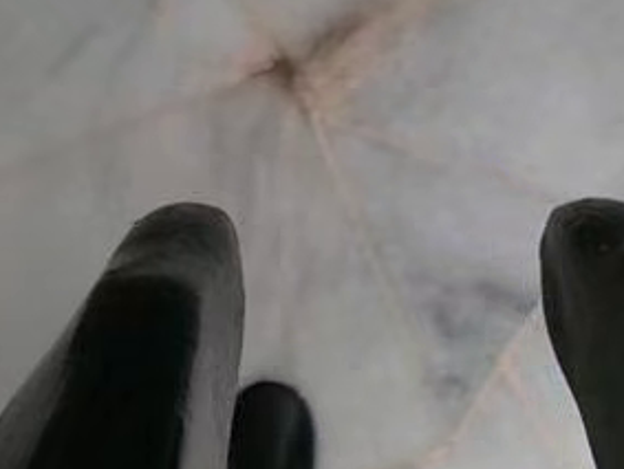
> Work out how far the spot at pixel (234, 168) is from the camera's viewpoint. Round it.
70 centimeters
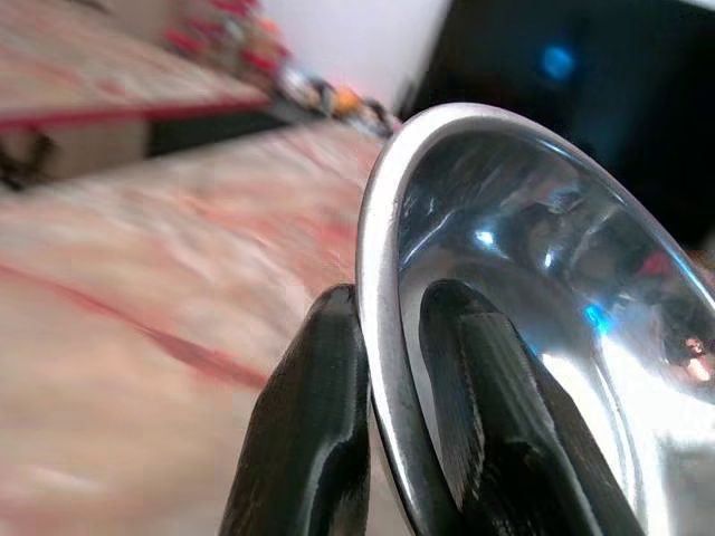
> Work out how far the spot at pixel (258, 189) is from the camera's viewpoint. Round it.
50 centimeters
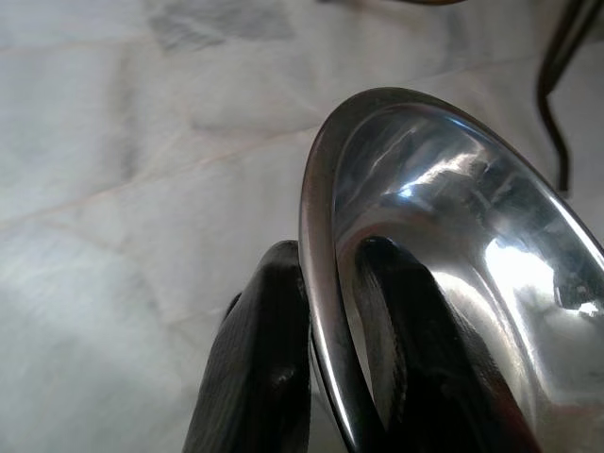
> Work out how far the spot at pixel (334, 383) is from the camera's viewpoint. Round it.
7 centimeters
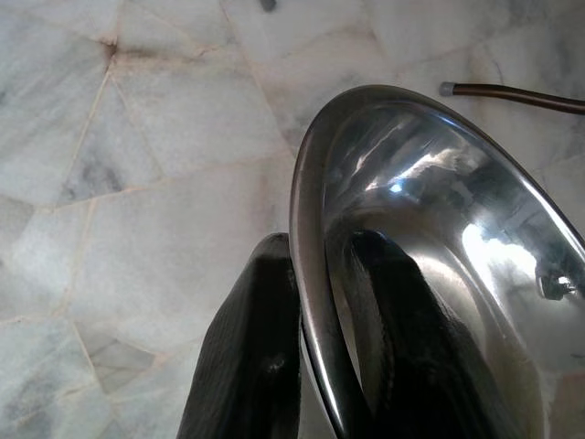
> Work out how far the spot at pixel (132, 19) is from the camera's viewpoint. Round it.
71 centimeters
